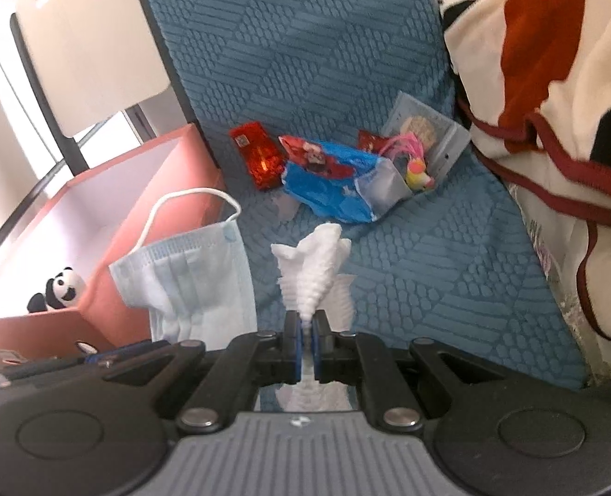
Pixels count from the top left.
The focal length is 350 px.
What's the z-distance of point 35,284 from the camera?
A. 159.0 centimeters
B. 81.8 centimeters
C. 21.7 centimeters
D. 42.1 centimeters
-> D
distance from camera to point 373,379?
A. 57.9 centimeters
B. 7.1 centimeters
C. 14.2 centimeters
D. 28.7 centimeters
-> B
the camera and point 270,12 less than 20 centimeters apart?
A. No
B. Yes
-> A
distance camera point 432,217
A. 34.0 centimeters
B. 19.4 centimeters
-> A
